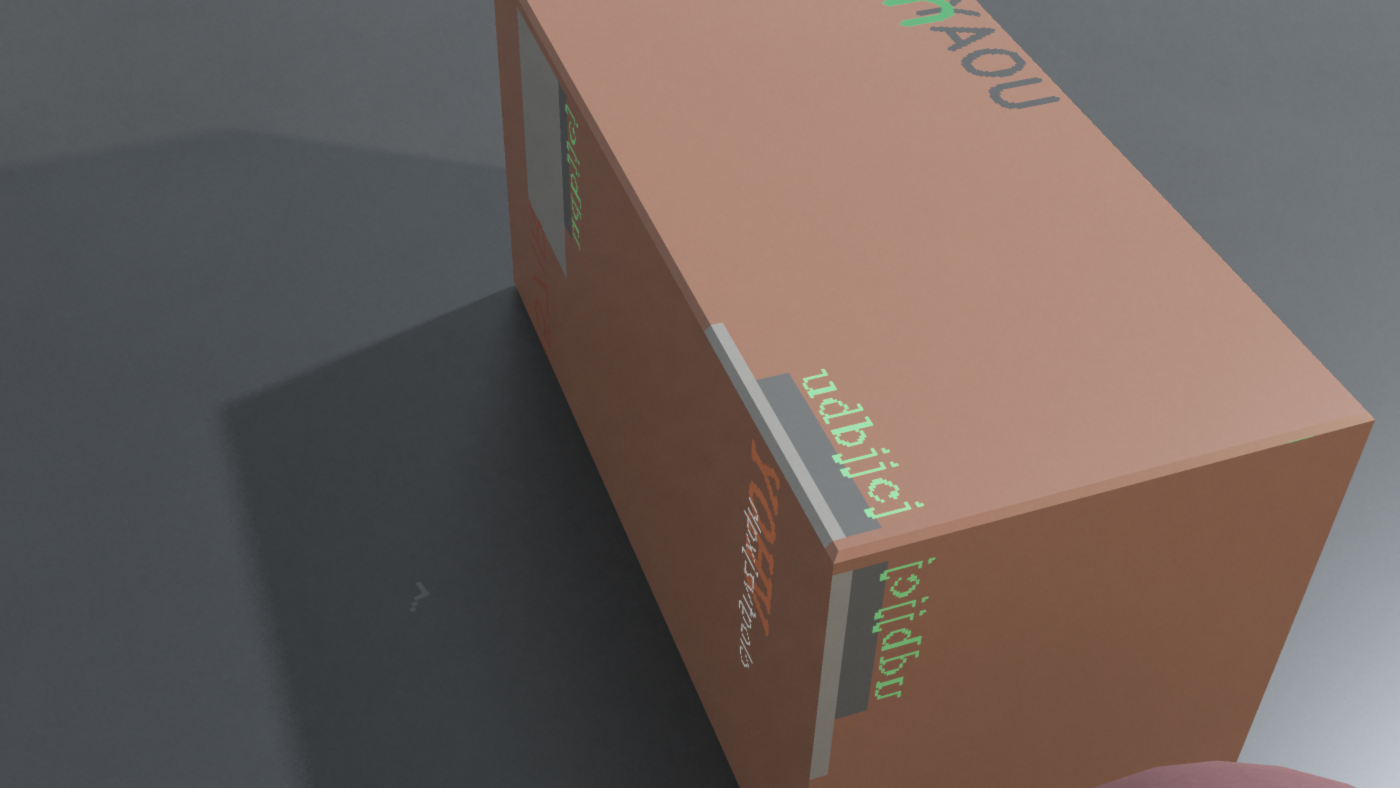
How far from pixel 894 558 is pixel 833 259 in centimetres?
4.5

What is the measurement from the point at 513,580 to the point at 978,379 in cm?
9.1

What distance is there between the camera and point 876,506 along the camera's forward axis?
168 mm

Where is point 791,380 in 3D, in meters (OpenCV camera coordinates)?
(0.010, -0.001, 0.181)

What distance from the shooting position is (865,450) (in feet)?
0.569

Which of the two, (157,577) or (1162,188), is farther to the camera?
(1162,188)

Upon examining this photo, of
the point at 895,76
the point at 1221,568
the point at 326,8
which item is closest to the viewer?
the point at 1221,568

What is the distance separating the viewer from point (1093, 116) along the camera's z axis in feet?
1.119

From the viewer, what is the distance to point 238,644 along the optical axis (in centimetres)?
23.6

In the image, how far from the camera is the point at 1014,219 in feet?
0.668

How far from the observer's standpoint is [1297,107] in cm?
34.5

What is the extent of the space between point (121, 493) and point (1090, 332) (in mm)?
152

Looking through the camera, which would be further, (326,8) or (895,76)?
(326,8)

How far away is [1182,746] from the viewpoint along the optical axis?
214mm

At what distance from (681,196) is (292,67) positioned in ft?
0.561

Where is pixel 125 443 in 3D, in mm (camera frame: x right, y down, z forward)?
(-91, 8, 266)

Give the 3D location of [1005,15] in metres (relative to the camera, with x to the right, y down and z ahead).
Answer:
(0.068, -0.084, 0.371)

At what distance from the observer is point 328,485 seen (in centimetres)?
26.0

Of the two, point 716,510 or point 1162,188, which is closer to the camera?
point 716,510

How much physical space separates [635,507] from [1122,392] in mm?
84

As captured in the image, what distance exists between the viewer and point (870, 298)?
19.2cm

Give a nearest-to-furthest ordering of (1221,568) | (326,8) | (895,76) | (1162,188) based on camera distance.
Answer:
(1221,568), (895,76), (1162,188), (326,8)

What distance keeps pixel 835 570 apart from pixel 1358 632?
115mm
